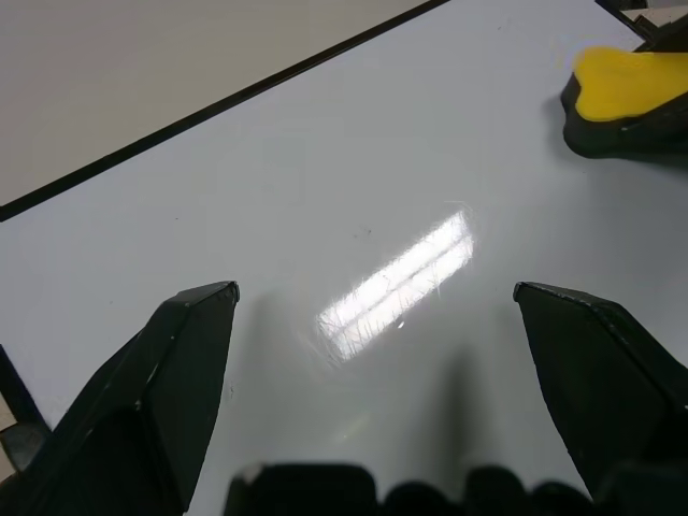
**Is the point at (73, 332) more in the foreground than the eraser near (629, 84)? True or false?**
true

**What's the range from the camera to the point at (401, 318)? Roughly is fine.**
I'd say 13 cm.

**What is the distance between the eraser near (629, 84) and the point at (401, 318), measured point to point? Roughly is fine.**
approx 12 cm

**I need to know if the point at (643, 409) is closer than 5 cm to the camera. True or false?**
false

